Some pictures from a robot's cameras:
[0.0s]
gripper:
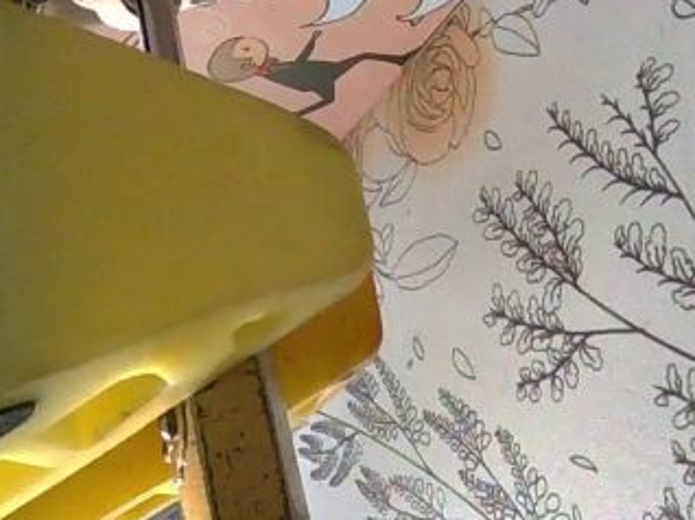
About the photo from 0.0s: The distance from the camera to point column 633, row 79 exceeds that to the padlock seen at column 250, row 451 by 3.3 cm.
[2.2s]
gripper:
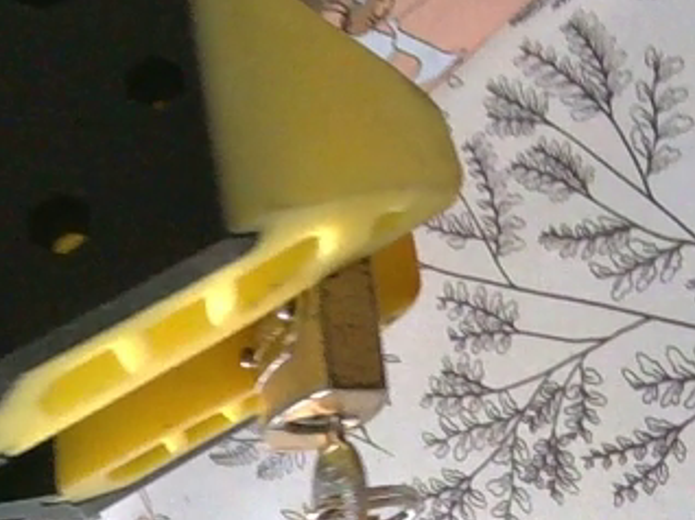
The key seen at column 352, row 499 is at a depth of 10.6 cm.
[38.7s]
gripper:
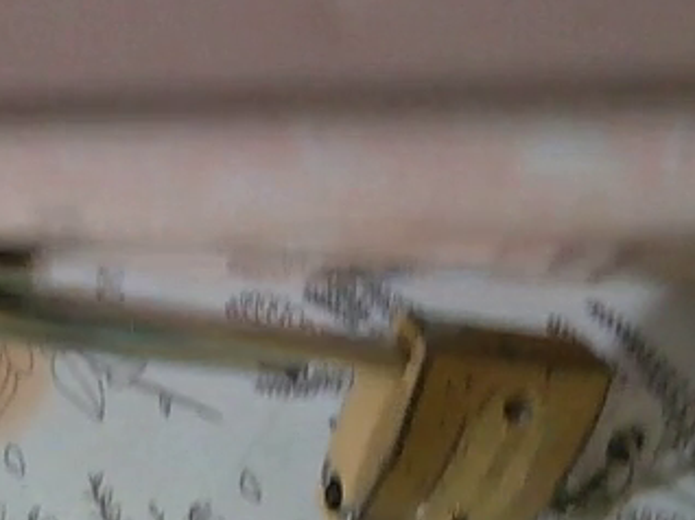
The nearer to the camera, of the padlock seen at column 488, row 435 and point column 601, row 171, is point column 601, row 171.
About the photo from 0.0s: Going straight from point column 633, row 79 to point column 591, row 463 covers 5.2 cm.
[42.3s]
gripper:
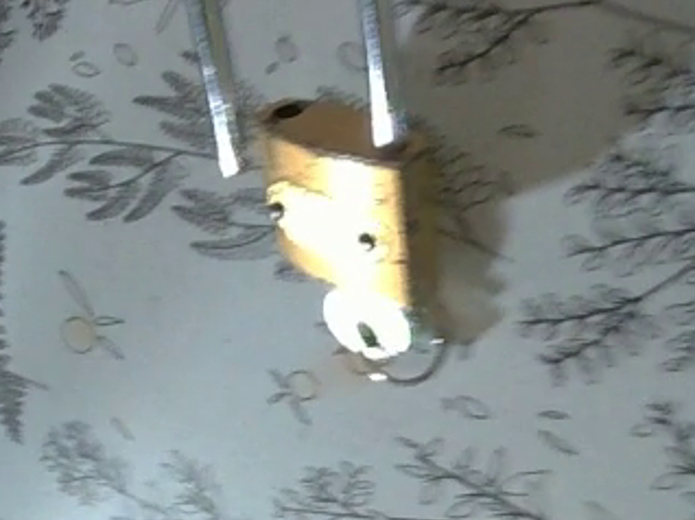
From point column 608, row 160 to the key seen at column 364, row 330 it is 4.6 cm.
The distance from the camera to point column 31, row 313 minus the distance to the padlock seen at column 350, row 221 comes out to 5.2 cm.
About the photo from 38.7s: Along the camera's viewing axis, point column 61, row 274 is 13.0 cm out.
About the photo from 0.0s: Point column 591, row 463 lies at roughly 12.0 cm from the camera.
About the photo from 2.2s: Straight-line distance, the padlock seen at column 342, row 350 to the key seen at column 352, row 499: 2.0 cm.
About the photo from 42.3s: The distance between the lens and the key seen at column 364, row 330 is 14.3 cm.
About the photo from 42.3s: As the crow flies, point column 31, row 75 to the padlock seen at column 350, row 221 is 8.5 cm.
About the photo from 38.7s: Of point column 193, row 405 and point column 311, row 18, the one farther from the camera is point column 193, row 405.
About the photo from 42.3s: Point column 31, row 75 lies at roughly 17.1 cm from the camera.
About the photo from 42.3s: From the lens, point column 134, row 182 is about 16.4 cm away.
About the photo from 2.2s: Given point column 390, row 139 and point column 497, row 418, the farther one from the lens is point column 497, row 418.
